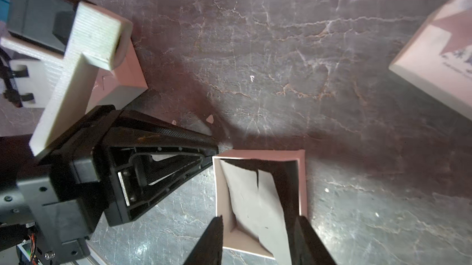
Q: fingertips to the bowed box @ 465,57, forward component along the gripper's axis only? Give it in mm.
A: about 51 millimeters
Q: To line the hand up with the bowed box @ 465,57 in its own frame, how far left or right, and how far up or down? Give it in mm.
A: right by 120 millimeters, then up by 70 millimeters
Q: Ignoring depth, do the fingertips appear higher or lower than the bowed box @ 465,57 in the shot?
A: lower
